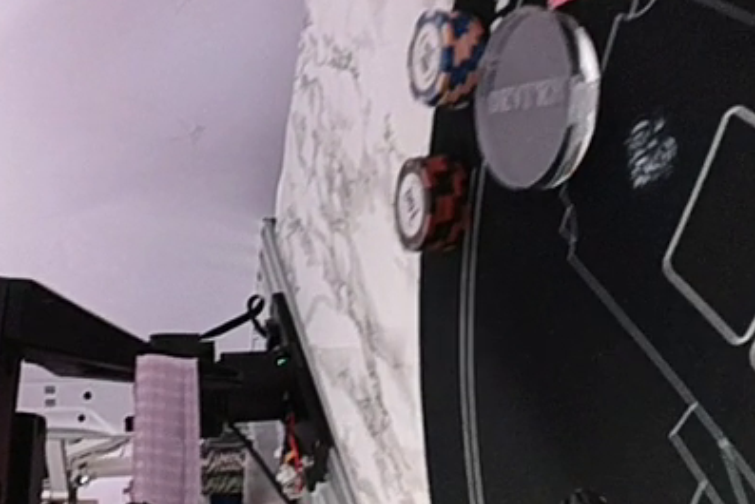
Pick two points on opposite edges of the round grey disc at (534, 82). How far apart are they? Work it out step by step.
Physical size ≈ 5.6 cm
Edge pixels: (534, 8), (534, 185)
Size in the image = 185 − 8 = 177 px
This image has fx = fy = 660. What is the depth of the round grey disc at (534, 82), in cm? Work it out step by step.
Distance from the camera = focal length × physical size / size in the image = 660 × 5.6 / 177 = 20.9 cm
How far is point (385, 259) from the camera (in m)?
0.359
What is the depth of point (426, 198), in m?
0.258
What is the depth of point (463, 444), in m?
0.259
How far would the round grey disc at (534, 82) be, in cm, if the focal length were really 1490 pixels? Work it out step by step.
Distance from the camera = focal length × physical size / size in the image = 1490 × 5.6 / 177 = 47.1 cm
